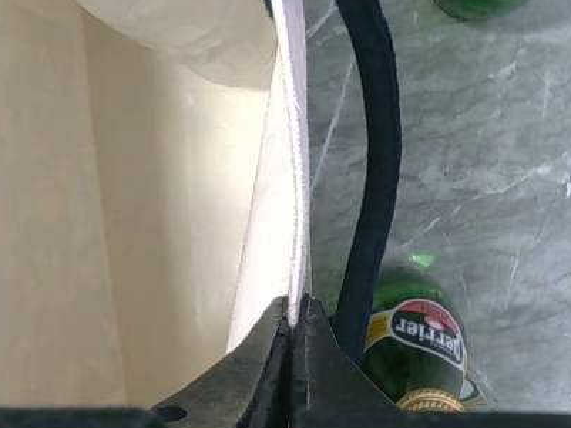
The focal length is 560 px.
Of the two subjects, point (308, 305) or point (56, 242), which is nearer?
point (308, 305)

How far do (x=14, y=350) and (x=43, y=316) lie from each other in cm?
2.8

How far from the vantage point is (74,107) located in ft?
1.18

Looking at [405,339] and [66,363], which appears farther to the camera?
[66,363]

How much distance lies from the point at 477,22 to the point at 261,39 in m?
0.15

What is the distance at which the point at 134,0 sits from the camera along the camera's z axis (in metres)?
0.21

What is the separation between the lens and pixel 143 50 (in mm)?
367

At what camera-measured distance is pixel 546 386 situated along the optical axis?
0.36 meters

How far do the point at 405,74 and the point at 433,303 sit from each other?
15.8cm

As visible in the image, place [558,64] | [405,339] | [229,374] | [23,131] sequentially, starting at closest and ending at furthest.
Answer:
[229,374]
[405,339]
[23,131]
[558,64]

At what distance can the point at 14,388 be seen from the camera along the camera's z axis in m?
0.29

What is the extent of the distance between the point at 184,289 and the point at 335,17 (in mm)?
202

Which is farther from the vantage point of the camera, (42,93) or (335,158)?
(335,158)

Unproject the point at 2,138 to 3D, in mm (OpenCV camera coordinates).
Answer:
(-146, -39, 298)

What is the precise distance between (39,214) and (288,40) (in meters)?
0.25

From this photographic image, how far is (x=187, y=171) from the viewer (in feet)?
1.22

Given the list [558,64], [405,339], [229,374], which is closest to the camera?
[229,374]

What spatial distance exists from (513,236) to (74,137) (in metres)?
0.28

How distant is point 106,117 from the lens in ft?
1.22

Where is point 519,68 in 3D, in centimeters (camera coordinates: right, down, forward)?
(14.5, -9.0, 34.4)

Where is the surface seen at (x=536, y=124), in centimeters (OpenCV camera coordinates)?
(15.8, -5.6, 34.6)

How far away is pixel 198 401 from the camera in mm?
78

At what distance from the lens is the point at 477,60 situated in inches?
13.66
